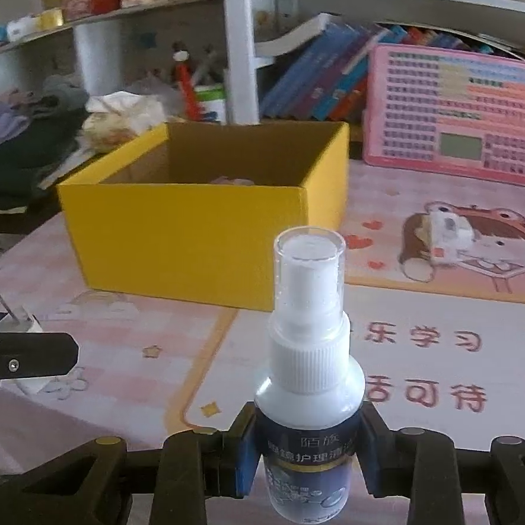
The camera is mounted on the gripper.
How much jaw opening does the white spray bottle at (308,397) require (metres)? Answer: 0.025
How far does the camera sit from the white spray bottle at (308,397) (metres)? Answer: 0.105
